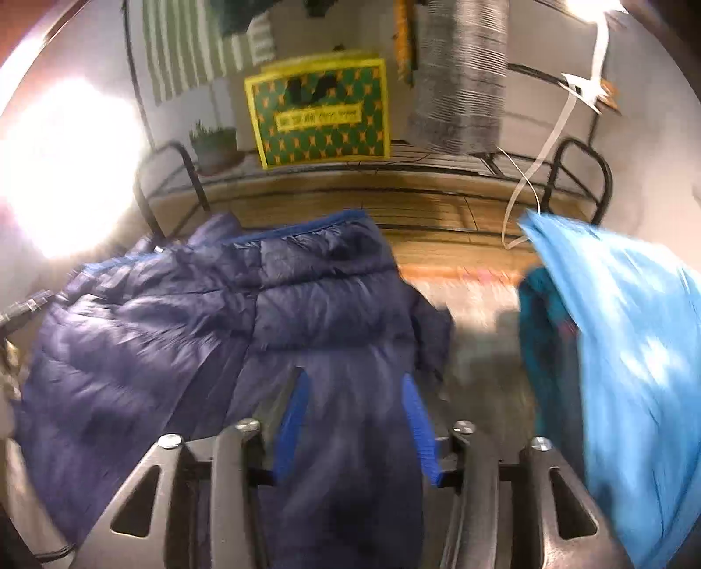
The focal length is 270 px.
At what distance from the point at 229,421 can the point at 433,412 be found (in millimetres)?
130

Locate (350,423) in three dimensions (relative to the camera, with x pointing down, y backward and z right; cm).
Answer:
(6.9, -14.1, 0.1)

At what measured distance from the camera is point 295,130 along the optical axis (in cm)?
53.2

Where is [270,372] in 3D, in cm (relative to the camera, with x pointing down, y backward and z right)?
(4.8, -16.9, -5.3)

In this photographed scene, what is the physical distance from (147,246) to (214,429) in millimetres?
305

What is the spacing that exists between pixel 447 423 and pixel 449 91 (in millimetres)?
494

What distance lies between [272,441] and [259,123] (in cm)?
67.9

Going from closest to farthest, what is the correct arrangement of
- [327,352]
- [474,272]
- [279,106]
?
1. [327,352]
2. [474,272]
3. [279,106]

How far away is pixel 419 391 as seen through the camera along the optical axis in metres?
0.097

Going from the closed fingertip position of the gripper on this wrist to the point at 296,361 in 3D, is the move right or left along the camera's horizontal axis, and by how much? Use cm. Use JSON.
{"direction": "left", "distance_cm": 3.6}

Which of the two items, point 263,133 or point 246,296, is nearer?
point 246,296

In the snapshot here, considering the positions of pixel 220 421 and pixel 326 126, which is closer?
pixel 220 421

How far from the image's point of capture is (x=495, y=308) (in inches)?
8.28

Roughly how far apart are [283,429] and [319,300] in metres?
0.123

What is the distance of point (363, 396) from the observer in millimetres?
150

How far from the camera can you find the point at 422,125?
16.15 inches

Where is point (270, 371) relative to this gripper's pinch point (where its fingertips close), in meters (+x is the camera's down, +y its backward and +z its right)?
(0.010, -0.040, -0.054)

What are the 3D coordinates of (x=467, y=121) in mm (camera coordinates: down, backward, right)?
(-336, -379, 220)

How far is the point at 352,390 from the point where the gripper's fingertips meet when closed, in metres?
0.030

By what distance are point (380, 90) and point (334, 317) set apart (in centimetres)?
55.0

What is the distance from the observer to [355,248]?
0.655ft

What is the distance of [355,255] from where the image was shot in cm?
20.1

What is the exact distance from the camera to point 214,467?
0.052 meters

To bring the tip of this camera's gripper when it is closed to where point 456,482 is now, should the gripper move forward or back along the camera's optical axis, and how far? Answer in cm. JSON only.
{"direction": "back", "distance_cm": 6.8}

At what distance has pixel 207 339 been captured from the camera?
184 millimetres

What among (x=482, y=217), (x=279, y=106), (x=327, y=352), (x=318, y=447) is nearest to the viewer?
(x=318, y=447)
